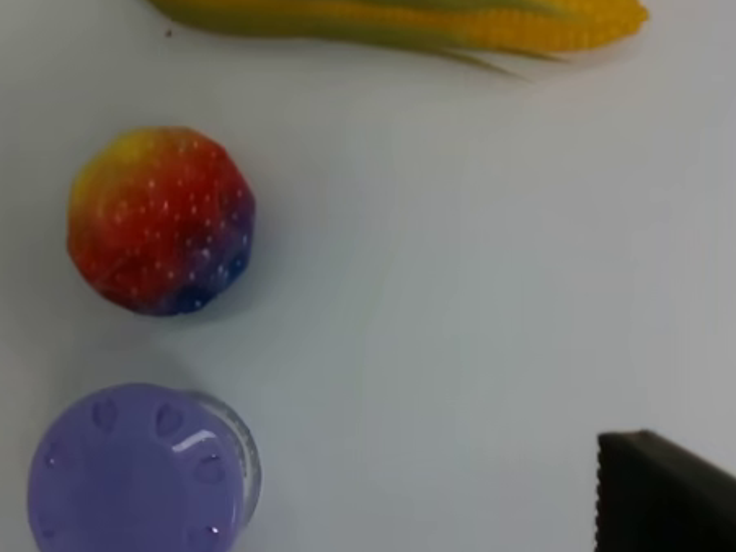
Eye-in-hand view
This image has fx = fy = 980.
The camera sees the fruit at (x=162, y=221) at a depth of thirteen inches.
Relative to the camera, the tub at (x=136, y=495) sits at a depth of thirteen inches.
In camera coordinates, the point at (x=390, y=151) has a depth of fifteen inches.
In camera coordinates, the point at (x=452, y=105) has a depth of fifteen inches.
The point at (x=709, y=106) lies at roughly fifteen inches from the camera.
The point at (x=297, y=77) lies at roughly sixteen inches from the camera.
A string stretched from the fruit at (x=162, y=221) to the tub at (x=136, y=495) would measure four inches.
